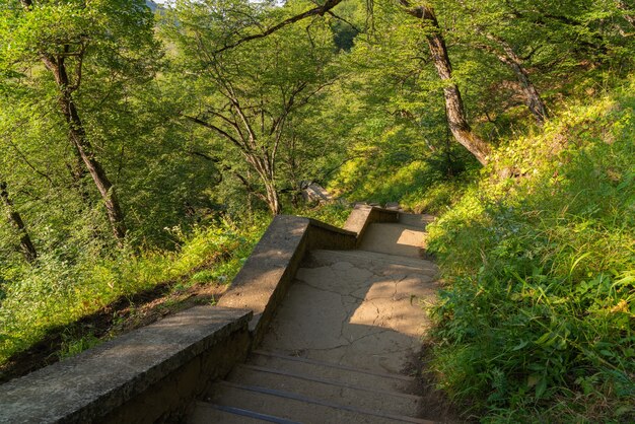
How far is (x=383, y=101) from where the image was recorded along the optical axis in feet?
37.8

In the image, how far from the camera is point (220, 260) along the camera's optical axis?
18.3 feet

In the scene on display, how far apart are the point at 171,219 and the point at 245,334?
12697 mm

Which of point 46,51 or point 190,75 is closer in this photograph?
point 46,51

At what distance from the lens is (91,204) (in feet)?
35.4

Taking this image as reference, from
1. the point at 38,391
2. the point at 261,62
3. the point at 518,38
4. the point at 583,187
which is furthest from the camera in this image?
the point at 261,62

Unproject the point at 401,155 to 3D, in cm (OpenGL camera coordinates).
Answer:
(330, 222, -1441)

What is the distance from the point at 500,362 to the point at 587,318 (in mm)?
536

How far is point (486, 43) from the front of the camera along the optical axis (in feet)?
27.7

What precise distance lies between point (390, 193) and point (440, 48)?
30.0 feet

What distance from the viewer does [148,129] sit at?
34.0 ft

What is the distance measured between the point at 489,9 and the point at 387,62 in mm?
2682

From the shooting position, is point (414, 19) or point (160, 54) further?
point (160, 54)

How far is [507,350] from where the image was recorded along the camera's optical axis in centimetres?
214

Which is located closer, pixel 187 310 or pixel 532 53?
pixel 187 310

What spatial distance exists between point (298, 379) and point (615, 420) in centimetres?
192

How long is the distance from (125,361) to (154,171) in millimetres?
11733

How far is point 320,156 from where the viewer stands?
14469mm

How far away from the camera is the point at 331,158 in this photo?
14922mm

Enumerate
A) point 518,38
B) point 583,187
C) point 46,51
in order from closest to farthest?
point 583,187, point 46,51, point 518,38

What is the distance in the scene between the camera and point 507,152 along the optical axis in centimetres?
685

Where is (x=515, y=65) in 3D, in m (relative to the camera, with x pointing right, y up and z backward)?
(4.56, 3.37, -8.41)

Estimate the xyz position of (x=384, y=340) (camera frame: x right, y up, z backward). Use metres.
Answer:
(0.63, -1.20, -3.43)
